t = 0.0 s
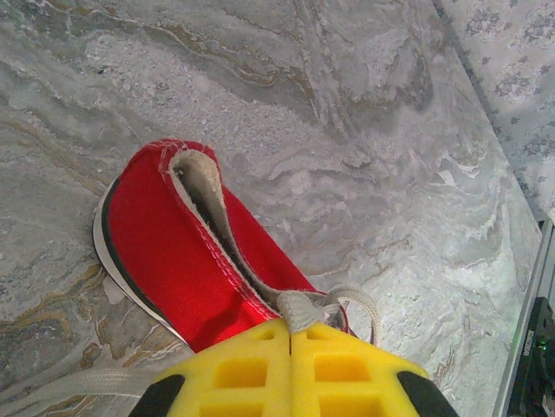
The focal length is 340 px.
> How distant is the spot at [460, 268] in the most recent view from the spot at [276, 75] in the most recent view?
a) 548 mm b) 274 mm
b) 274 mm
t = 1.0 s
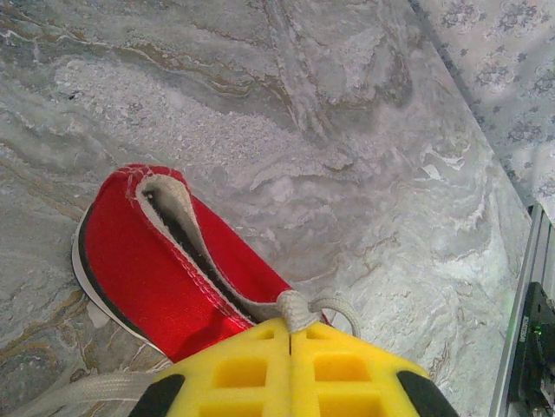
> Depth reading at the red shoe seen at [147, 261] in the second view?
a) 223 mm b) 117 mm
b) 117 mm
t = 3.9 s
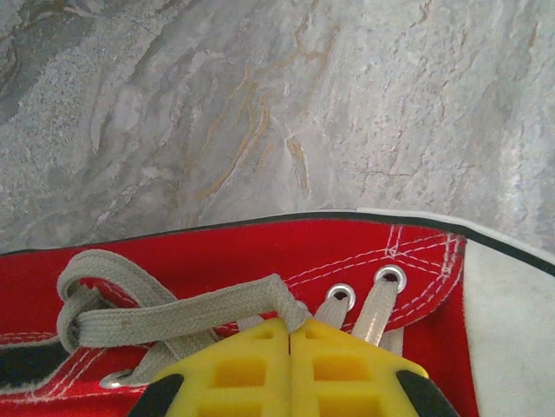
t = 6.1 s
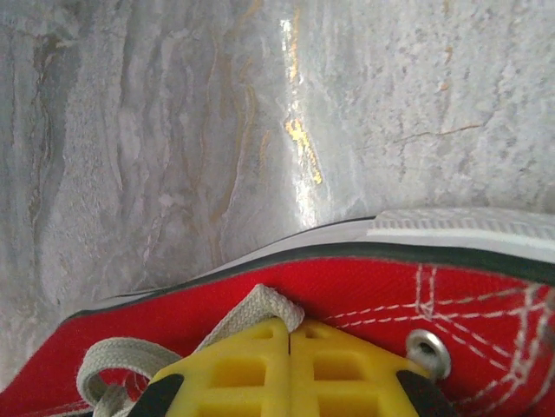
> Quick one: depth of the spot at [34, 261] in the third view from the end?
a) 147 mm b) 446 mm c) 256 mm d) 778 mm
a) 147 mm
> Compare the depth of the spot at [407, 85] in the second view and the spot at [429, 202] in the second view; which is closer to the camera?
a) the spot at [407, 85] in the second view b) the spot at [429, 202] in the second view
b) the spot at [429, 202] in the second view
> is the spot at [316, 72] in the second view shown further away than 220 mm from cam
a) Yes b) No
a) Yes
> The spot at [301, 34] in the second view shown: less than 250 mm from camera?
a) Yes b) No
b) No
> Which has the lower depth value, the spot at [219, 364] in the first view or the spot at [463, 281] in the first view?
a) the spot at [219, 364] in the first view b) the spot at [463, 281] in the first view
a) the spot at [219, 364] in the first view
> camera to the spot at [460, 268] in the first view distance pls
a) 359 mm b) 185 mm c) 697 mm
a) 359 mm
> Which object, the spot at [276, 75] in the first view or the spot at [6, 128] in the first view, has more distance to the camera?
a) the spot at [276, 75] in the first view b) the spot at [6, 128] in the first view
a) the spot at [276, 75] in the first view
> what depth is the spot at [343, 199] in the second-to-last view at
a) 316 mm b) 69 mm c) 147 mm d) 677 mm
c) 147 mm
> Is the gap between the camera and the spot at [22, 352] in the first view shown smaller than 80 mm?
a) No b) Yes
a) No
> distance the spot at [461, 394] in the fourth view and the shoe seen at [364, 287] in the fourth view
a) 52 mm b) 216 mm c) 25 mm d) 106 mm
c) 25 mm
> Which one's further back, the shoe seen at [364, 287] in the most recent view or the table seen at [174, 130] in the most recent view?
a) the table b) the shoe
a) the table
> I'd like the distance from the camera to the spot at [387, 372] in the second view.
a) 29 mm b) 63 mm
b) 63 mm
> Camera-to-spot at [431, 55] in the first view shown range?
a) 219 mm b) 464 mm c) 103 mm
b) 464 mm
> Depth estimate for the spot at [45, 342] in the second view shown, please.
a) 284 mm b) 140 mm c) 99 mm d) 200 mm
b) 140 mm
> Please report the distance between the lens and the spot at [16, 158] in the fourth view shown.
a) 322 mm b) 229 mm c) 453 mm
b) 229 mm
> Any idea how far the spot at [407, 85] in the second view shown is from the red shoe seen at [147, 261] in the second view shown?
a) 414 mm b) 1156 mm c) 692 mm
a) 414 mm
